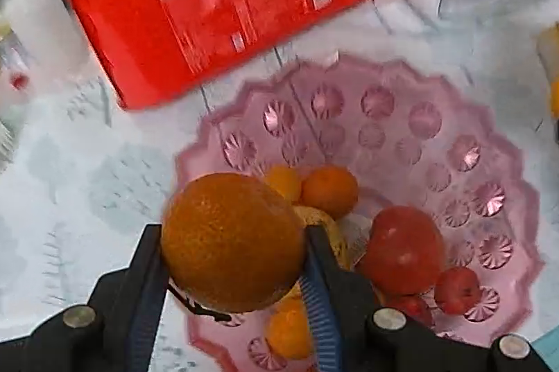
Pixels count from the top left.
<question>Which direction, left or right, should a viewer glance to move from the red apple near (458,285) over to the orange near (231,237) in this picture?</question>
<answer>left</answer>
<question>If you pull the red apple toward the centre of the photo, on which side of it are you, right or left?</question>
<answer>left</answer>
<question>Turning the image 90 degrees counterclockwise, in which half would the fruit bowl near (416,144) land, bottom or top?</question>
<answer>top</answer>
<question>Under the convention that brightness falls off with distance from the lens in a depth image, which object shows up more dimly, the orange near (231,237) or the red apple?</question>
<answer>the red apple</answer>
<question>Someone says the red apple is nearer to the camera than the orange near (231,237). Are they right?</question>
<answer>no</answer>
